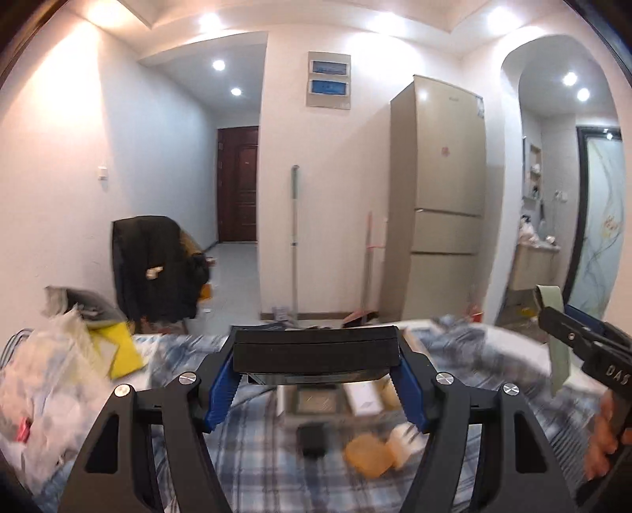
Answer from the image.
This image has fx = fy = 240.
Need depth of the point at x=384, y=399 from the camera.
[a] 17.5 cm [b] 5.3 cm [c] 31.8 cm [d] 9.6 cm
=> c
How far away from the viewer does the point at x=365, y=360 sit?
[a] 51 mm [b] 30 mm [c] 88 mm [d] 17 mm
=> c
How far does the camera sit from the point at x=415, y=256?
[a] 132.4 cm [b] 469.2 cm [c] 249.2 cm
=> a
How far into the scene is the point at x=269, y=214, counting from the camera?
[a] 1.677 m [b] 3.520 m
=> a
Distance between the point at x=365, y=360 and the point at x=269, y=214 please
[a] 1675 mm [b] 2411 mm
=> a
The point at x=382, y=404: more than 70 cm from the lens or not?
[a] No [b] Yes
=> a
